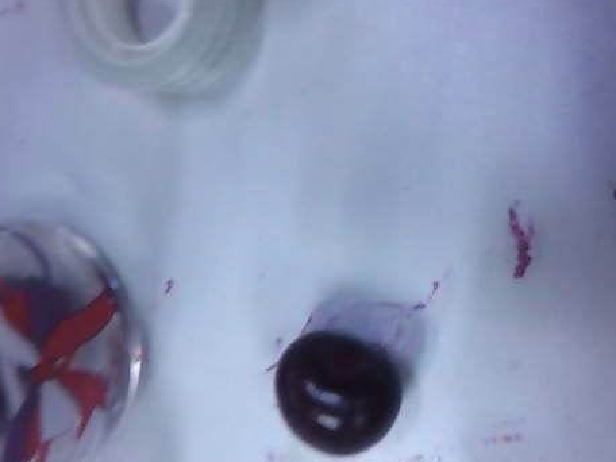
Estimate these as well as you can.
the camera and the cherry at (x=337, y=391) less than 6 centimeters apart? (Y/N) N
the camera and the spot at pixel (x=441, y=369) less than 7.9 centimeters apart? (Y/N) N
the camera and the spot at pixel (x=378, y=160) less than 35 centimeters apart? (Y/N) Y
